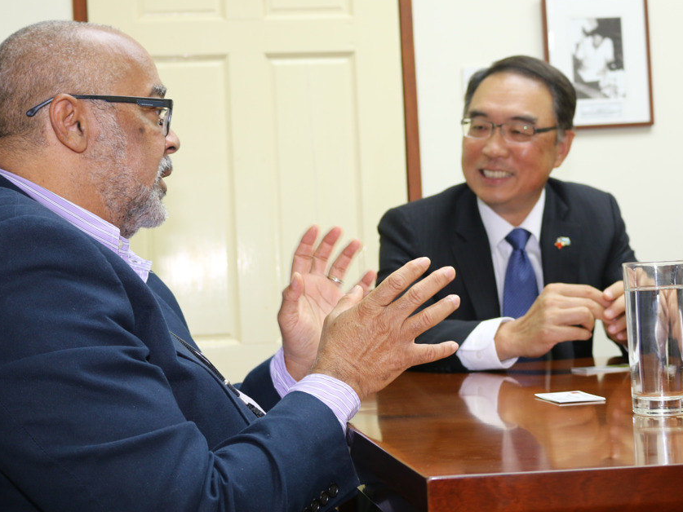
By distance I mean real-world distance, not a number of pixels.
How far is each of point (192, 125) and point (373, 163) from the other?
74cm

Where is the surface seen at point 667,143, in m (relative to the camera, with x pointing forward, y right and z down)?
(3.41, 1.39, -0.48)

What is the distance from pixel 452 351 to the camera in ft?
3.35

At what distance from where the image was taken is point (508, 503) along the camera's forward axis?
0.74 m

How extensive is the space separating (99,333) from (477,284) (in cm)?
142

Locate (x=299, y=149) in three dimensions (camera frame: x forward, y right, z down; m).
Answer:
(3.26, -0.17, -0.43)

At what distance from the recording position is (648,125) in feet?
11.1

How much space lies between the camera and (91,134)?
3.74 feet

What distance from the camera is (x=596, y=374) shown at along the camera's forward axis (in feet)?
4.95

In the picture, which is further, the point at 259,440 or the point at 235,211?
the point at 235,211

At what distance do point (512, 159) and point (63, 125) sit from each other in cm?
147

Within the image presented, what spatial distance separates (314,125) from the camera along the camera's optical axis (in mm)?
3266

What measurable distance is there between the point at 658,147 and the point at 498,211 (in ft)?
4.71

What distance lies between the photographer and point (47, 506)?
2.65ft

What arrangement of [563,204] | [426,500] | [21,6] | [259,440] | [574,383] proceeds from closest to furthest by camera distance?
1. [426,500]
2. [259,440]
3. [574,383]
4. [563,204]
5. [21,6]

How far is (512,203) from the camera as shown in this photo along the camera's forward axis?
234 cm

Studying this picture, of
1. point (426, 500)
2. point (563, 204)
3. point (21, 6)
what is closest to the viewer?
point (426, 500)

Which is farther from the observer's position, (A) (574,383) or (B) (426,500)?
(A) (574,383)

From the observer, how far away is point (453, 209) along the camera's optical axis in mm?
2314

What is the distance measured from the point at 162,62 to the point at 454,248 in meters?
1.63

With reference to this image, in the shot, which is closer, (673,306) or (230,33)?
(673,306)

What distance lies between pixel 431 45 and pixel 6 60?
2426mm

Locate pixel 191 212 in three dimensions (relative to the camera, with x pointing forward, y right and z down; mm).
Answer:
(3196, -600, -174)
